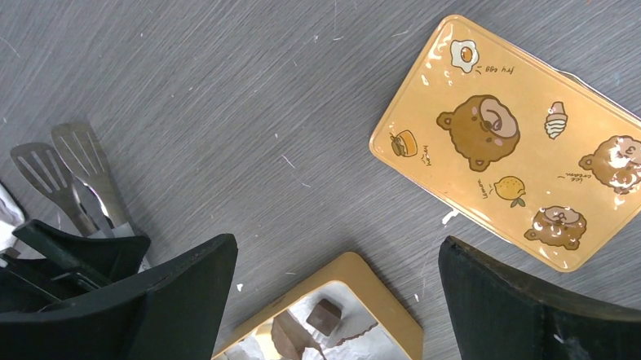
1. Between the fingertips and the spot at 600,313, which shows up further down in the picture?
the spot at 600,313
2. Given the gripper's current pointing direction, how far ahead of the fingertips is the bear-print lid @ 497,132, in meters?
0.118 meters
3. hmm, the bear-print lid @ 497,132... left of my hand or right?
right
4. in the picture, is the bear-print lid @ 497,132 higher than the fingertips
yes
